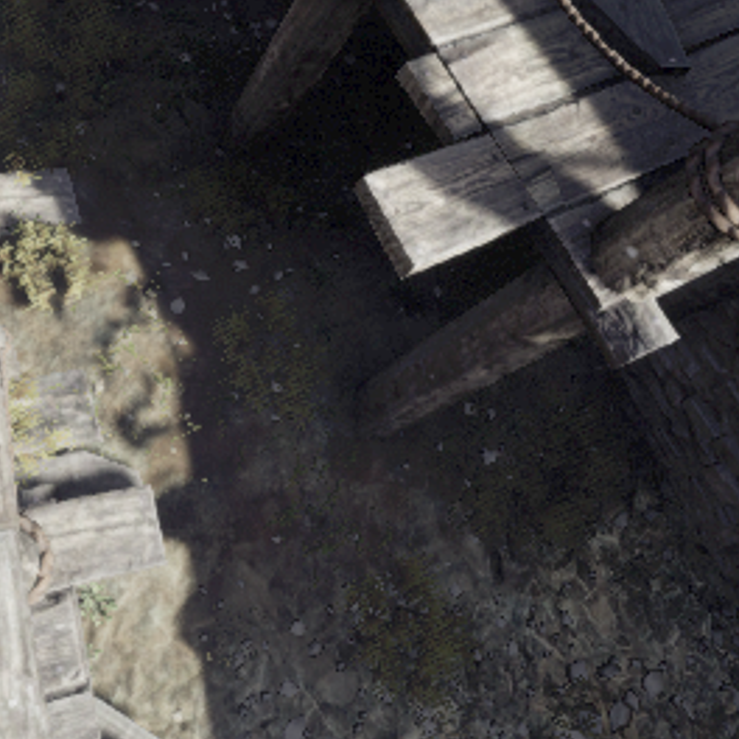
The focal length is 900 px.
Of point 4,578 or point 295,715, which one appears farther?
point 295,715

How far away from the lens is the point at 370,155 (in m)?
7.22

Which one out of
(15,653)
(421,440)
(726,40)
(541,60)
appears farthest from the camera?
(421,440)

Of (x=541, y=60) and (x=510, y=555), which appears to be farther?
(x=510, y=555)

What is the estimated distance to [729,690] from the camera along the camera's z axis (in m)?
8.22

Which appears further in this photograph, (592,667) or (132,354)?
(592,667)

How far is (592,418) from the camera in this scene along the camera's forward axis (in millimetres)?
7669

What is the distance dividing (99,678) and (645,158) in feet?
15.3

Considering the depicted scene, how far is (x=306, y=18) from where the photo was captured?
5503mm

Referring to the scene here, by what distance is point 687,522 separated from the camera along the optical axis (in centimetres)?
839

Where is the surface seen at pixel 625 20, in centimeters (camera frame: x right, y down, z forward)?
(136, -191, 492)

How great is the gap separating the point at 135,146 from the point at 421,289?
2472mm

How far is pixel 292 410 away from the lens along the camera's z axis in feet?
21.3

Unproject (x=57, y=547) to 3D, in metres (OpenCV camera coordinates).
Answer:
(-1.93, 1.07, 5.51)

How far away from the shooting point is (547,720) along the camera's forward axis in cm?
758

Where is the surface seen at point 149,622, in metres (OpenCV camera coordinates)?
(-1.53, 1.67, 6.30)

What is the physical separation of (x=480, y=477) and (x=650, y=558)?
5.94 ft

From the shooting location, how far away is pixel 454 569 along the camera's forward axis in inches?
291

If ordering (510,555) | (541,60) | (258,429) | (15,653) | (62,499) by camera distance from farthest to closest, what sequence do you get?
1. (510,555)
2. (258,429)
3. (62,499)
4. (541,60)
5. (15,653)

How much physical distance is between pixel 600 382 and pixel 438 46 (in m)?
3.94

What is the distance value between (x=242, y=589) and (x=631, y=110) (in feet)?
13.3

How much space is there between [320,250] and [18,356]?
2.38 metres

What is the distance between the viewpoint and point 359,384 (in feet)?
22.3
